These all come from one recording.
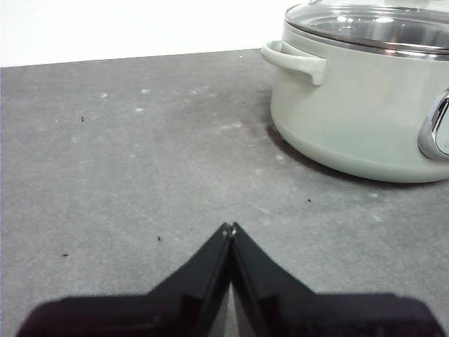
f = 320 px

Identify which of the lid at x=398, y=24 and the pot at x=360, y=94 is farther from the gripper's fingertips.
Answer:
The lid.
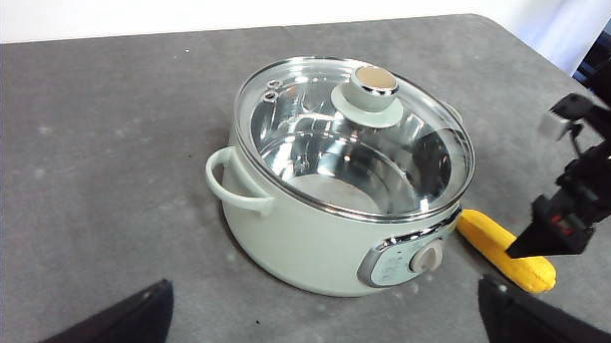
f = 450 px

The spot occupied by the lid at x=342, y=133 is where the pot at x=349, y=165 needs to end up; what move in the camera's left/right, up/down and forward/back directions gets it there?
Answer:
Left: 1.0 cm, up: 3.4 cm and back: 3.4 cm.
